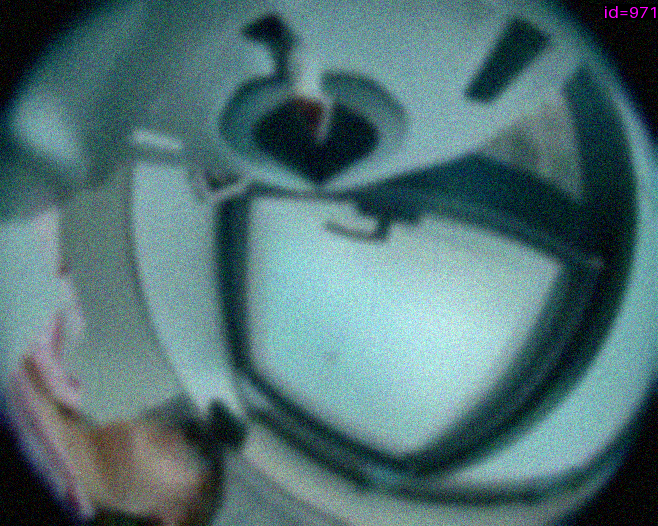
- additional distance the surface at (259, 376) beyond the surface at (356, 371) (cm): 17.8
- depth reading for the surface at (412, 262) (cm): 28.1
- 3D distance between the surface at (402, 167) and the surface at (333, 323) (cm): 39.0
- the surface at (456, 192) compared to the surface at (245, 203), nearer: surface at (456, 192)
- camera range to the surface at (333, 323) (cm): 40.0
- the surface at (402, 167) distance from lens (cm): 7.1
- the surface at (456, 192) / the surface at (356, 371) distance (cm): 47.1
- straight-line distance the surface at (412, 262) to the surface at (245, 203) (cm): 46.7
